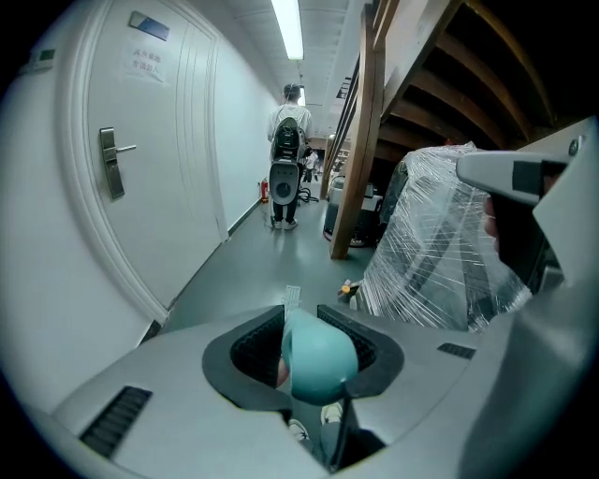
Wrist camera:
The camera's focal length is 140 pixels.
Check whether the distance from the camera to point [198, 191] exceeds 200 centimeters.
no
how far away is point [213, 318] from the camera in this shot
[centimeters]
84.7 centimeters.
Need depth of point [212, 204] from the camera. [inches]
It's roughly 50.8 inches from the lens.
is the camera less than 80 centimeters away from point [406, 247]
yes
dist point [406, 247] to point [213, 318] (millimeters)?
About 1243 millimeters.
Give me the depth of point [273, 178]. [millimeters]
Roughly 1525 millimeters from the viewpoint.
